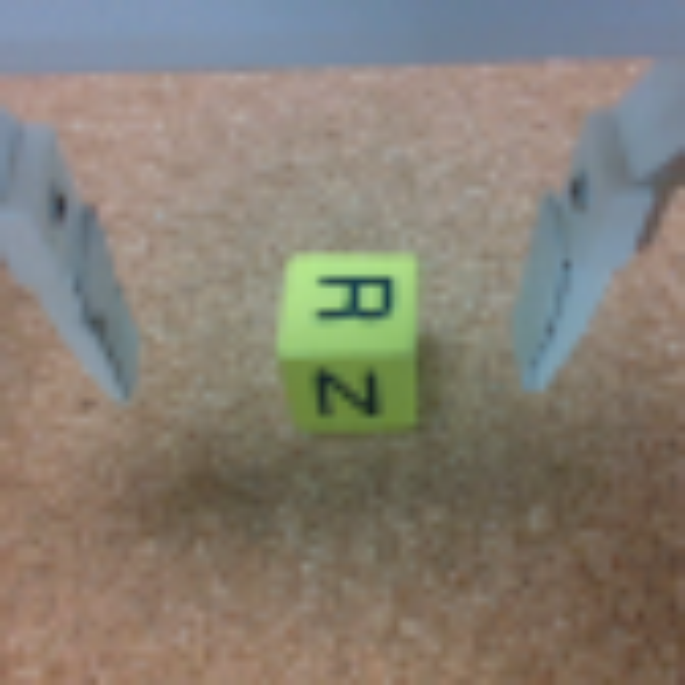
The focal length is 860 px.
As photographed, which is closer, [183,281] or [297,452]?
[297,452]

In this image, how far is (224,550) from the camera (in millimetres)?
218

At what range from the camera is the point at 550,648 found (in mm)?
196

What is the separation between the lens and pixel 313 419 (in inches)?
9.09

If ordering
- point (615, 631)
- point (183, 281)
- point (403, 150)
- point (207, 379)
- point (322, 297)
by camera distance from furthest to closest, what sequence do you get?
1. point (403, 150)
2. point (183, 281)
3. point (207, 379)
4. point (322, 297)
5. point (615, 631)

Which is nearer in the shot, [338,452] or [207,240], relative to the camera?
[338,452]

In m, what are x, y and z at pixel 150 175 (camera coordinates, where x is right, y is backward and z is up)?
(-0.072, -0.312, 0.061)

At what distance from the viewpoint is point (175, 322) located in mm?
267

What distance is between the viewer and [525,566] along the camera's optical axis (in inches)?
8.21

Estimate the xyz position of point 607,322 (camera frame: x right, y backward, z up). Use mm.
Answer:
(76, -254, 6)

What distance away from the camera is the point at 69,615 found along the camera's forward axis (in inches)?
8.30

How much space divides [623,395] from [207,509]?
0.12 m

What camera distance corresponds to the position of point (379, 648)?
199mm

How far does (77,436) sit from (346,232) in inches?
4.23

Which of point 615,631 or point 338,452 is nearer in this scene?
point 615,631

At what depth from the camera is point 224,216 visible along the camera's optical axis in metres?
0.30

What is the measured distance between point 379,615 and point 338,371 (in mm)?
59

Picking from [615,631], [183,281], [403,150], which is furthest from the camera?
[403,150]

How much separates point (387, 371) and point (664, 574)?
0.08 meters

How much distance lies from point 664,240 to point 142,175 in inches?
7.11

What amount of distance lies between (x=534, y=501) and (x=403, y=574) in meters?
0.04

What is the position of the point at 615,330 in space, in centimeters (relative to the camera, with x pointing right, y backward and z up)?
(7.7, -25.1, 0.4)

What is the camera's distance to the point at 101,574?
21.7cm
